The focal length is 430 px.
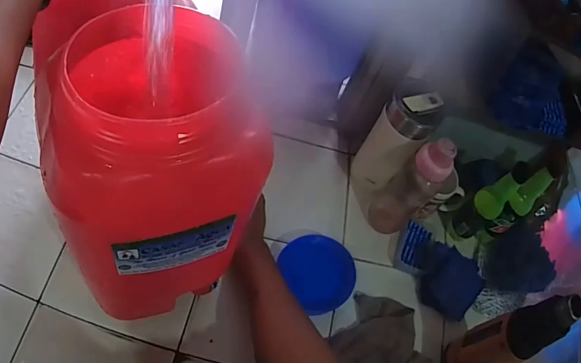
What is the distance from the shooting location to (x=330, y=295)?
2.036ft

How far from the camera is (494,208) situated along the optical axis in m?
0.68

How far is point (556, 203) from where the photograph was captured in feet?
2.18

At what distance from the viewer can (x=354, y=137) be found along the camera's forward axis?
0.78 metres

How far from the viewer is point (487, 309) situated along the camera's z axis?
2.261ft

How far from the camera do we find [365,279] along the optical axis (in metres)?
0.66

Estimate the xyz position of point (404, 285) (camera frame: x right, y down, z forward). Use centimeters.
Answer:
(18.9, 16.8, 66.4)

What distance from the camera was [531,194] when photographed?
66.5 cm

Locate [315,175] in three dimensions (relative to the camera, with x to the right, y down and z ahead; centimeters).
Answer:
(4.3, -1.0, 73.8)

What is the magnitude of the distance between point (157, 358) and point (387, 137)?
0.45 m

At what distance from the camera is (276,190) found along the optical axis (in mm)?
699

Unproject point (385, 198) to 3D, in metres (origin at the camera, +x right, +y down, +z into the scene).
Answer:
(0.163, 0.033, 0.723)

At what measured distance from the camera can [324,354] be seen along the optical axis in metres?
0.45
